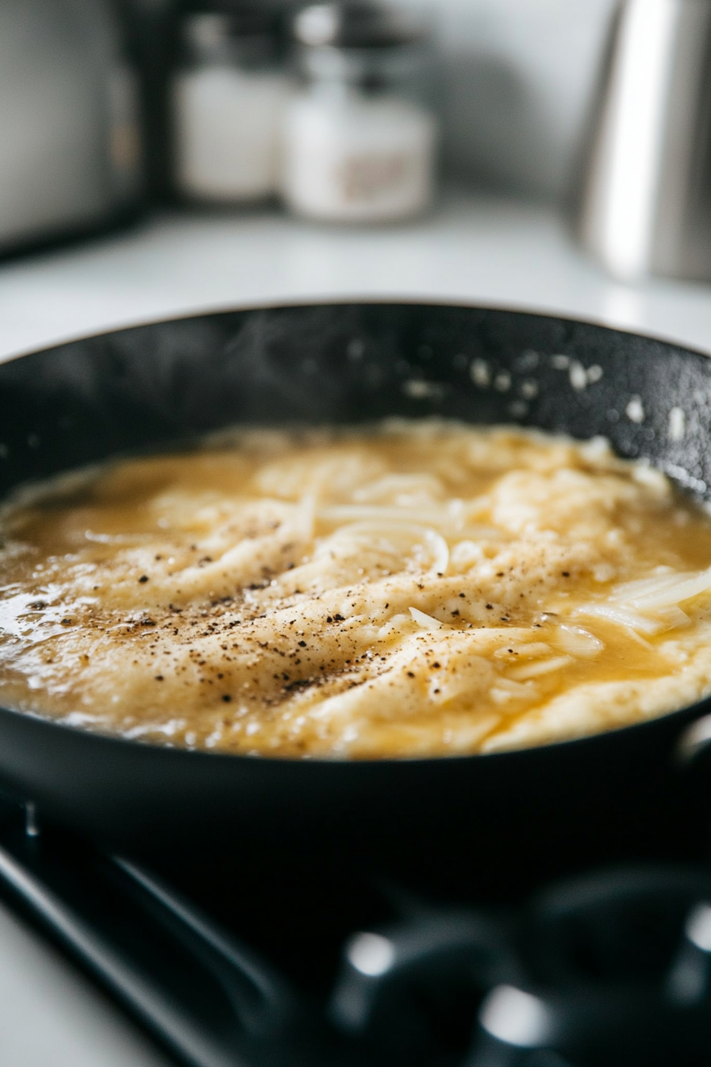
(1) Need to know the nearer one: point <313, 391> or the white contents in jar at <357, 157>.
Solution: Point <313, 391> is nearer.
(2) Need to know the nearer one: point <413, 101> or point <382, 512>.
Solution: Point <382, 512> is nearer.
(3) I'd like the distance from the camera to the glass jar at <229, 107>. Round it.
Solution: I'd say 0.95m.
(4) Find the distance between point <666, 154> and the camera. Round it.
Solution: About 0.85m from the camera.
